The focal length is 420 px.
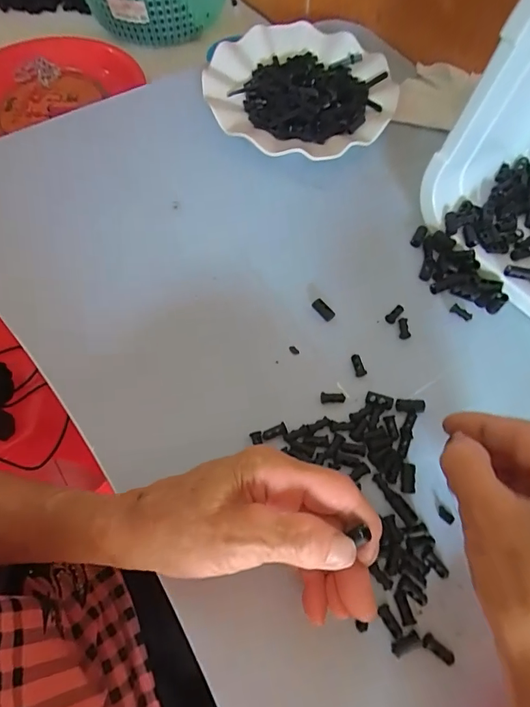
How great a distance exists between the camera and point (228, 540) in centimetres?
18.7

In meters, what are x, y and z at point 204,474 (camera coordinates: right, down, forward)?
(-0.030, 0.060, 0.210)

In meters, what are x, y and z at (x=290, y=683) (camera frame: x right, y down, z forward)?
(0.016, 0.211, 0.275)

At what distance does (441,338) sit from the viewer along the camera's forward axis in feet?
1.035

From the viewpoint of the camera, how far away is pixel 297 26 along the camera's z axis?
0.408m

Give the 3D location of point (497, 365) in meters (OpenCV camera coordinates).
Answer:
(0.170, 0.009, 0.311)

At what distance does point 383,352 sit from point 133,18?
57.9 cm

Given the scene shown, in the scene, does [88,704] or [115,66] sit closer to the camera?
[88,704]

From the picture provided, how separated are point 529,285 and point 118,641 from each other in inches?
16.20

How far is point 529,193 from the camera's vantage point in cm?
35.9

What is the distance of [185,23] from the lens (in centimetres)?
53.1

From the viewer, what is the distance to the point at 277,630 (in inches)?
11.38

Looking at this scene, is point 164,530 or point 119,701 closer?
point 164,530

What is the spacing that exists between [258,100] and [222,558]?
0.380 meters

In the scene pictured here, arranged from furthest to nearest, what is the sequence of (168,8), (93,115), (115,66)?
1. (115,66)
2. (168,8)
3. (93,115)

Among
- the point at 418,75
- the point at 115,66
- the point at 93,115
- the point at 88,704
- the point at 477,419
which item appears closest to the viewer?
the point at 477,419

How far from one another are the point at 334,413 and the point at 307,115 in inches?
10.53

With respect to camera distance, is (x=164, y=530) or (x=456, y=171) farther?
(x=456, y=171)

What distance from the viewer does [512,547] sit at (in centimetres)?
17.0

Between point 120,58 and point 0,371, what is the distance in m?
0.447

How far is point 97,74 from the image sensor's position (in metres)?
0.555

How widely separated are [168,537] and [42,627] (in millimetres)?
147

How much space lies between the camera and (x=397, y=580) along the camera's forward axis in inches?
9.75
